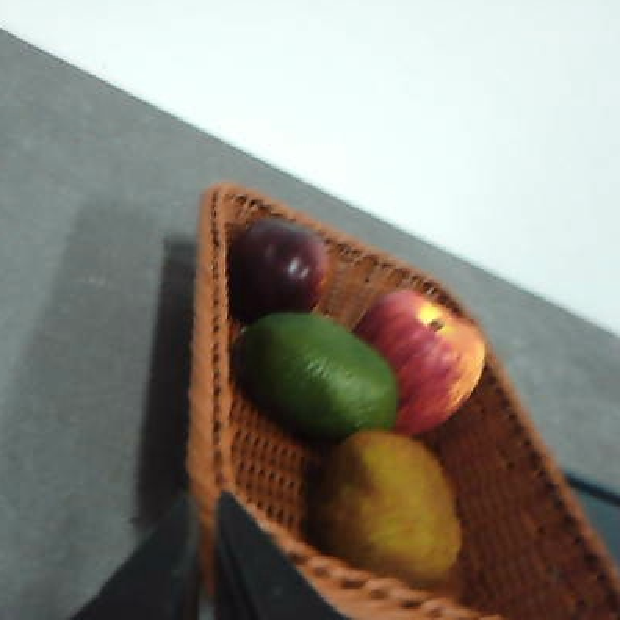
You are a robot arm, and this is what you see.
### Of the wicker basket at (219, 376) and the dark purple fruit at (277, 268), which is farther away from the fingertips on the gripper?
the dark purple fruit

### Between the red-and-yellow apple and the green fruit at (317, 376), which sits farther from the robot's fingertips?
the red-and-yellow apple

